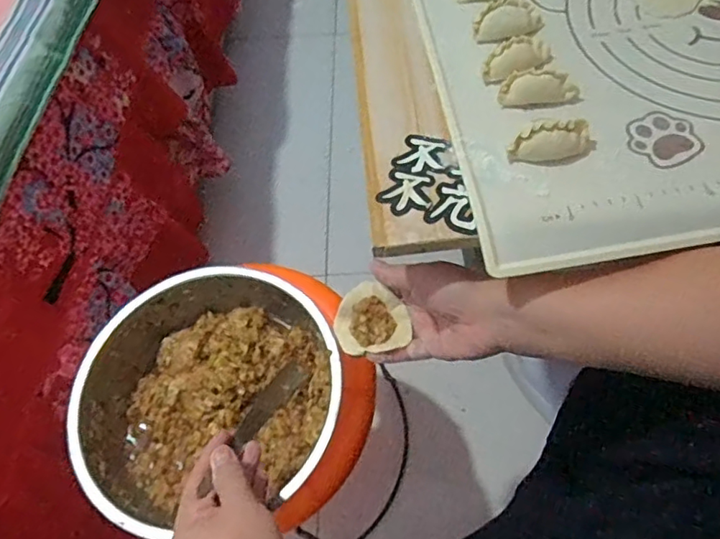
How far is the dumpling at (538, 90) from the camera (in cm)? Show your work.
Endpoints: (497, 100), (577, 86)
True size ≈ 6.1 cm
Apparent size = √((577 − 497)² + (100 − 86)²) = 81 px
Focal length ≈ 560 px
Depth = focal length × true size ÷ apparent size = 560 × 6.1 ÷ 81 = 42.2 cm
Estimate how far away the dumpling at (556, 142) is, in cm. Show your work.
Endpoints: (507, 149), (594, 143)
True size ≈ 6.1 cm
Apparent size = √((594 − 507)² + (149 − 143)²) = 87 px
Depth = focal length × true size ÷ apparent size = 560 × 6.1 ÷ 87 = 39.3 cm
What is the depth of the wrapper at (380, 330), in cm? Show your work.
Endpoints: (333, 323), (411, 323)
True size ≈ 6.5 cm
Apparent size = 411 − 333 = 78 px
Depth = focal length × true size ÷ apparent size = 560 × 6.5 ÷ 78 = 46.7 cm
